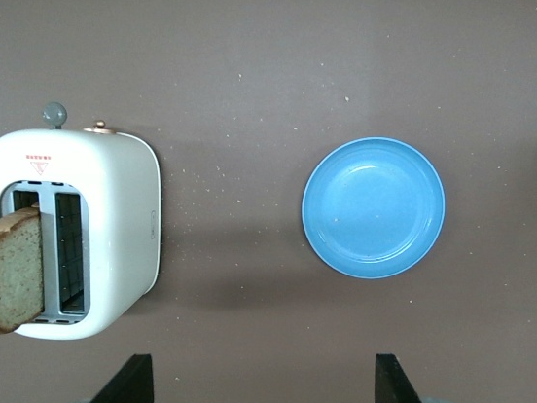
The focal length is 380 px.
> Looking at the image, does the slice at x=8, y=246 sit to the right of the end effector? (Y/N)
N.
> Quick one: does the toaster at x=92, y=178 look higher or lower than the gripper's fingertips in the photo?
Higher.
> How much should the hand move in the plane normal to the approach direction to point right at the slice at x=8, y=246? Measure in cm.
24.3 to the left, then 2.2 up
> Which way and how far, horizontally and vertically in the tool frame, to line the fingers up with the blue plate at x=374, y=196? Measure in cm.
13.0 to the right, then 6.2 up
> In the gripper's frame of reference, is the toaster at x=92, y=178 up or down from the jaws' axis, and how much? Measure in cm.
8.4 up
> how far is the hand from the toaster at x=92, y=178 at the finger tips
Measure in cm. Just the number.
29.6
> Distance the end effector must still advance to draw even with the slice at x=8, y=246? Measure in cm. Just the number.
17.4
